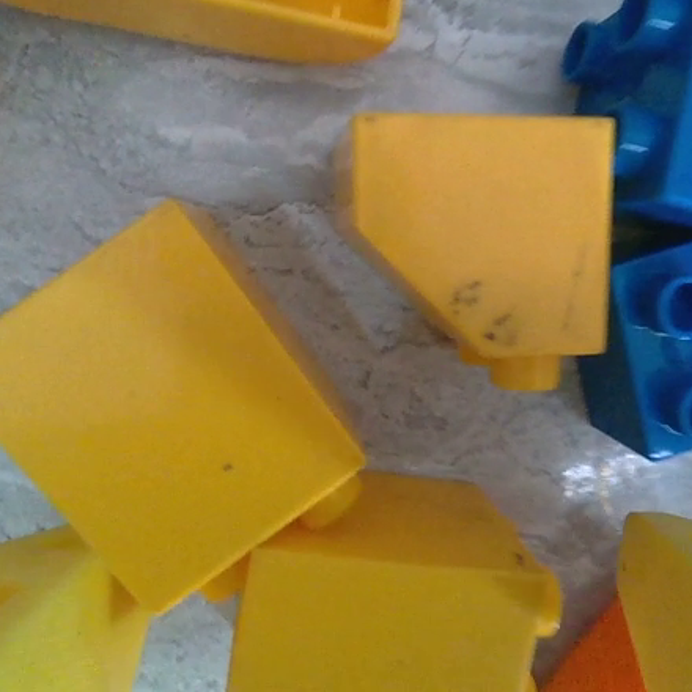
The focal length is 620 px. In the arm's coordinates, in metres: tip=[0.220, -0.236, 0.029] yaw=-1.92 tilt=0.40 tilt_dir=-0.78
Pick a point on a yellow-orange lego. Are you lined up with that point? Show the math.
Yellow-orange lego: at (148, 389)
Spot straight below the gripper: (387, 547)
Offset right in the picture ≈ -0.030 m
Offset up in the picture ≈ 0.029 m
Picture right, in the arm's axes = (cos(yaw), sin(yaw)) = (cos(-1.92), sin(-1.92)) = (-0.342, -0.940)
Picture up, in the arm's axes = (-sin(yaw), cos(yaw)) = (0.940, -0.342)
Move = offset right * picture right + offset up * picture up = -0.030 * (-0.342, -0.940) + 0.029 * (0.940, -0.342) = (0.038, 0.018) m
New position = tip + move = (0.220, -0.236) + (0.038, 0.018) = (0.258, -0.218) m
Length of the move = sqrt(0.038^2 + 0.018^2) = 0.042 m
Lined up (within 0.02 m)? 0.042 >= 0.02, so no
